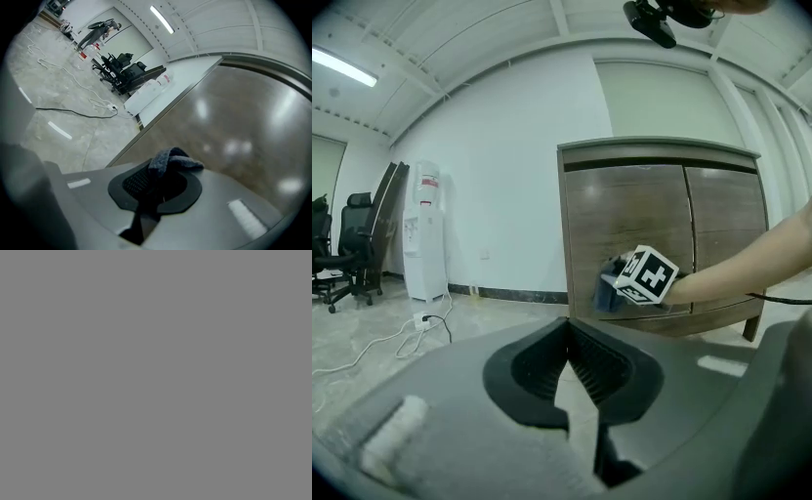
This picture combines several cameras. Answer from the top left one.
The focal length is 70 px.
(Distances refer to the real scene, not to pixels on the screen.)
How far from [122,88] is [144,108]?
3.779 ft

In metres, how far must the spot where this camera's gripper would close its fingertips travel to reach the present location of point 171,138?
0.04

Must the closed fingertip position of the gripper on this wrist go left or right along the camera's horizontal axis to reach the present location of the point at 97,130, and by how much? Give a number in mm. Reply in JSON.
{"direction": "left", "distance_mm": 432}

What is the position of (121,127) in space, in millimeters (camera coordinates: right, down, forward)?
(-412, 55, 764)

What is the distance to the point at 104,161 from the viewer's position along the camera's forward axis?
0.33 meters

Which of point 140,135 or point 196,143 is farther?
point 140,135

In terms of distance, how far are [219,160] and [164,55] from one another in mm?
4114

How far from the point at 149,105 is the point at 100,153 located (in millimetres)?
1243

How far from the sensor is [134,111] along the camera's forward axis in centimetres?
139.5

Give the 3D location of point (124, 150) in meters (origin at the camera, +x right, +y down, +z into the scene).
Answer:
(-0.090, 0.076, 0.179)

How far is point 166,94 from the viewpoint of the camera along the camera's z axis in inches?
51.68

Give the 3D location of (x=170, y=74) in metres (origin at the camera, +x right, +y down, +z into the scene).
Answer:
(0.251, -0.977, 1.308)

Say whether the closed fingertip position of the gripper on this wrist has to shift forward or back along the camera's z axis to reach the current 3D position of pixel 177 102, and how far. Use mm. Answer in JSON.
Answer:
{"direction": "forward", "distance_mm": 60}

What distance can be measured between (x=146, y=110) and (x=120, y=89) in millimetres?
1213

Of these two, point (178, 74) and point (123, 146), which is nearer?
point (123, 146)

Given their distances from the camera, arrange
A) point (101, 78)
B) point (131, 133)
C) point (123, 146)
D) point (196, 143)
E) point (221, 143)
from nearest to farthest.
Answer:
point (221, 143) < point (196, 143) < point (123, 146) < point (131, 133) < point (101, 78)

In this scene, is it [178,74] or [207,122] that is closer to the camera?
[207,122]

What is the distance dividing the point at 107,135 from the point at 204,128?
624 mm

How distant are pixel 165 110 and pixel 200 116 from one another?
0.275ft

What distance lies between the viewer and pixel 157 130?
0.497ft

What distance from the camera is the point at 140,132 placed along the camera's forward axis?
0.598 feet

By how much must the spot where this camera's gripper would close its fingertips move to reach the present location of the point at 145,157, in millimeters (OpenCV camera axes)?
(-17, 12, 24)

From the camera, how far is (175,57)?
2404 mm

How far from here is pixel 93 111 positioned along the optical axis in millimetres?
527

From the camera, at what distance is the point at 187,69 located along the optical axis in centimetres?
144.6

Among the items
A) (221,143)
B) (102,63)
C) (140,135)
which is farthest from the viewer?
(102,63)

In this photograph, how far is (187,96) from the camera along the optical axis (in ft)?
0.51
